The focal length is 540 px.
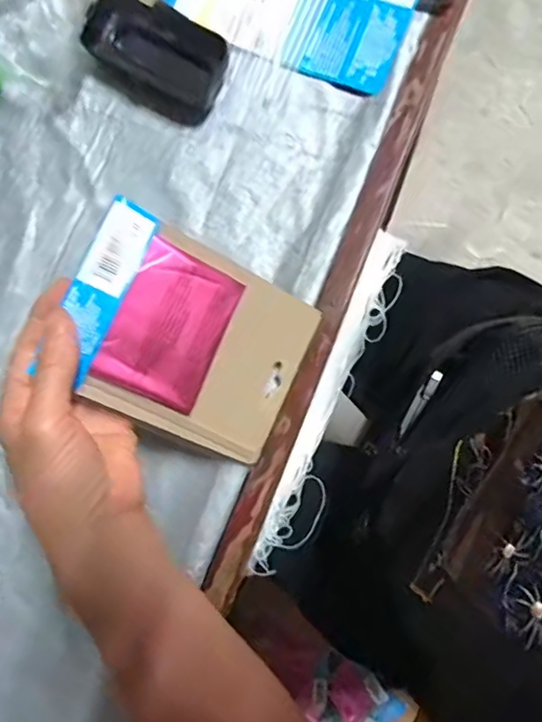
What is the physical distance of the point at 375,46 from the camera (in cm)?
38.9

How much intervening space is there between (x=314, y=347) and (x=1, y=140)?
0.293 metres

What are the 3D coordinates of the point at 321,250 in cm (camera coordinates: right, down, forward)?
(3.5, -7.7, 38.2)

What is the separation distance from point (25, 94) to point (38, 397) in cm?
27.7

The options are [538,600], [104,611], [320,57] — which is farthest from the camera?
[320,57]

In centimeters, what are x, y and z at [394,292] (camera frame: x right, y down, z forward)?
(12.4, -6.9, 55.1)

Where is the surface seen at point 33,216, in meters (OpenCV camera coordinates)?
(-0.182, -0.110, 0.415)

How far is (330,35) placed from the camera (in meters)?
0.399

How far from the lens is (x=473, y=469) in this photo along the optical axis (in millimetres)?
329

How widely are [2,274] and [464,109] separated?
0.990 m

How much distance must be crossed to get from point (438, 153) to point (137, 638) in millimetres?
1063

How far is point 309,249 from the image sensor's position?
0.386m

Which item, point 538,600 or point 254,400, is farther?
point 254,400

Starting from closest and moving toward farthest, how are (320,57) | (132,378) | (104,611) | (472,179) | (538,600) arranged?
1. (538,600)
2. (104,611)
3. (132,378)
4. (320,57)
5. (472,179)

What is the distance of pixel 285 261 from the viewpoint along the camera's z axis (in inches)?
15.33

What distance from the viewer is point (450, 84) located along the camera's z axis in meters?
1.090

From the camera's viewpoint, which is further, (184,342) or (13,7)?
(13,7)

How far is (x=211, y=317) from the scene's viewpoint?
33.7 centimetres

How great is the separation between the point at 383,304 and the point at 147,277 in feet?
0.971

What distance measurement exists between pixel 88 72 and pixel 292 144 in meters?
0.168

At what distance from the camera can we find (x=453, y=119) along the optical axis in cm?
108.9

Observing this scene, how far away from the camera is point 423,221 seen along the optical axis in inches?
42.96
